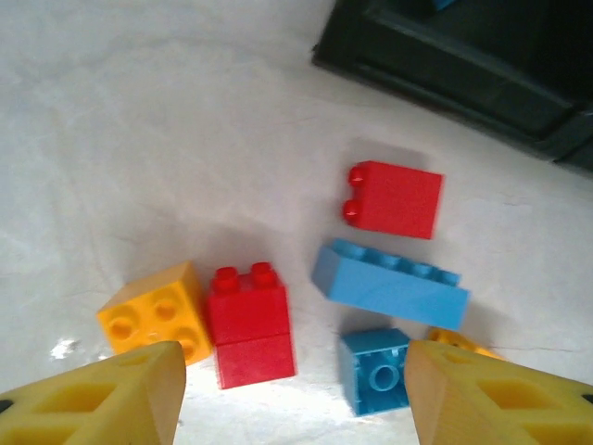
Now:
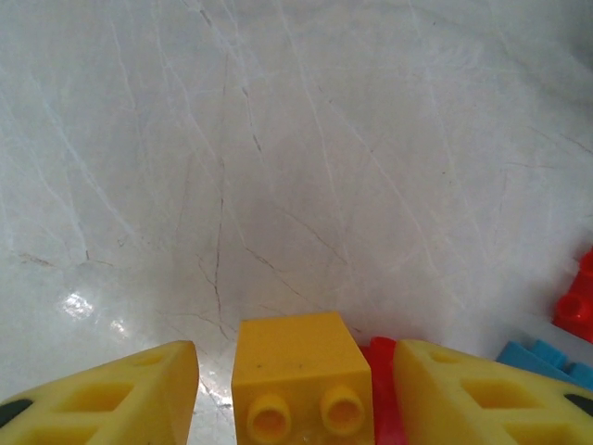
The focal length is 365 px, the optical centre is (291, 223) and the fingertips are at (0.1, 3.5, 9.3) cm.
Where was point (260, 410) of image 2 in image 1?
[114, 323]
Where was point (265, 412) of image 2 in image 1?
[118, 324]
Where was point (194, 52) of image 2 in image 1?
[27, 111]
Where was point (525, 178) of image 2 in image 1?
[293, 131]
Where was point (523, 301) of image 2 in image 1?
[321, 215]
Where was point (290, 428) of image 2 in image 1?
[137, 330]
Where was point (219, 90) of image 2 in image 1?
[54, 132]
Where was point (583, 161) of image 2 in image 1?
[329, 108]
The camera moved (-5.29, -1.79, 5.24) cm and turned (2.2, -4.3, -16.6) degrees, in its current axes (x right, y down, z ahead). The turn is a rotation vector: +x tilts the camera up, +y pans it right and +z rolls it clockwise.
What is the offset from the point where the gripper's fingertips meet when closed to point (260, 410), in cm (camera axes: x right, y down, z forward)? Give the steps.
Same point in image 1: (114, 323)
Lens distortion: small
With the camera's turn undone = (114, 323) rotated by (-2.2, 4.3, 16.6) degrees = (123, 285)
Parallax in x = 123 - 260 = -137 px
Pixels from centre = 123 - 291 = -168 px
Depth = (focal length · move right - pixels from centre · move ahead) / parallax = (365 · (-5.29) - (-168) · 5.24) / (-137) = (-1930.85 - (-880.32)) / (-137) = -1050.53 / (-137) = 7.7 cm
Right of the camera = (x - centre x) · depth / focal length = (260 - 291) · 7.7 / 365 = -0.7 cm
Down from the camera = (y - centre y) · depth / focal length = (410 - 223) · 7.7 / 365 = 3.9 cm
From the fingertips = (right, down, depth) - fingertips = (-0.7, 3.9, 7.7) - (0.1, 3.5, 9.3) = (-0.8, 0.4, -1.6) cm
Is that point where the fingertips would close? yes
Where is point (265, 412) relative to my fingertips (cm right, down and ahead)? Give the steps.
Same point in image 1: (118, 324)
Lens distortion: small
With the camera's turn undone = (118, 324) rotated by (-2.2, 4.3, 16.6) degrees = (126, 287)
Parallax in x = 126 - 265 = -139 px
Pixels from centre = 126 - 291 = -165 px
Depth = (focal length · move right - pixels from centre · move ahead) / parallax = (365 · (-5.29) - (-165) · 5.24) / (-139) = (-1930.85 - (-864.6)) / (-139) = -1066.25 / (-139) = 7.7 cm
Right of the camera = (x - centre x) · depth / focal length = (265 - 291) · 7.7 / 365 = -0.5 cm
Down from the camera = (y - centre y) · depth / focal length = (412 - 223) · 7.7 / 365 = 4.0 cm
From the fingertips = (right, down, depth) - fingertips = (-0.5, 4.0, 7.7) - (0.1, 3.5, 9.3) = (-0.6, 0.5, -1.6) cm
Is that point where the fingertips would close? yes
